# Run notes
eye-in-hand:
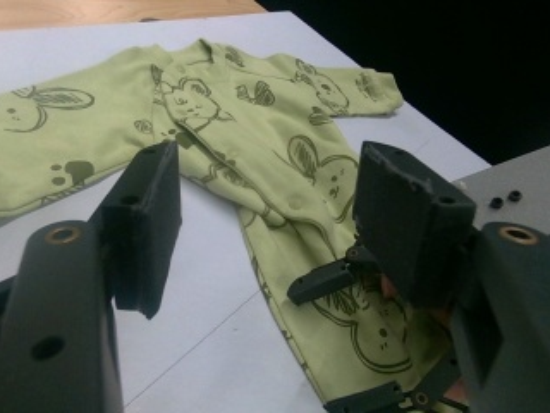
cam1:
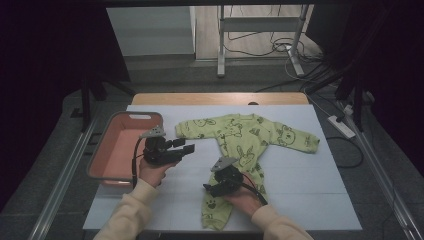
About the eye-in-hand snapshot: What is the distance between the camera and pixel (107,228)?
3.1 inches
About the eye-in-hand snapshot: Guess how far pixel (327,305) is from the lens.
9.9 inches
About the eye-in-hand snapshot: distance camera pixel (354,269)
9.1 inches
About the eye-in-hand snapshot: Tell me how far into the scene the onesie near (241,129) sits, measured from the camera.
13.5 inches
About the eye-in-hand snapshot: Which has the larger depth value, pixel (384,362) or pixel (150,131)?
pixel (150,131)
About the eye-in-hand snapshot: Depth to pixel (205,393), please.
7.3 inches
